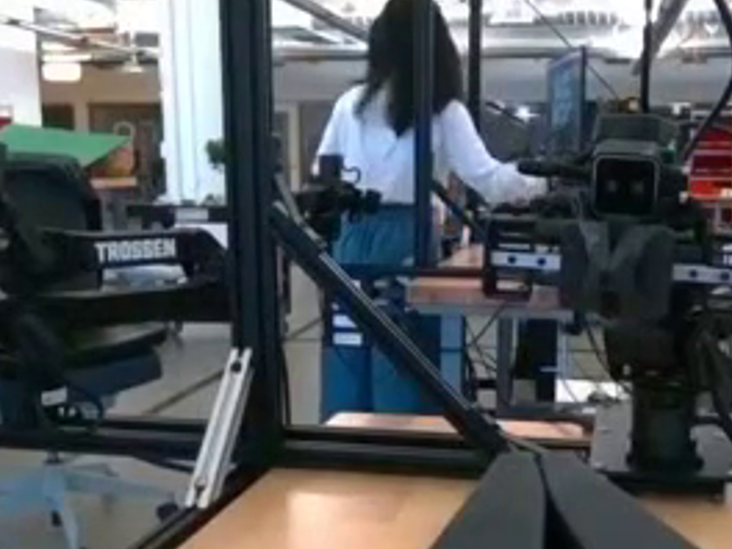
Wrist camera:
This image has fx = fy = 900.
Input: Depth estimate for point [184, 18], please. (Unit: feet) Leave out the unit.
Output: 16.2
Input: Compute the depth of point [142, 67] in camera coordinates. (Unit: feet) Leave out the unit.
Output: 17.6
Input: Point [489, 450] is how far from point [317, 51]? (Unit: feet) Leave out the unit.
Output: 15.0
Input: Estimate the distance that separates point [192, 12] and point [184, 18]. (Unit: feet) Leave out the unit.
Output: 0.2
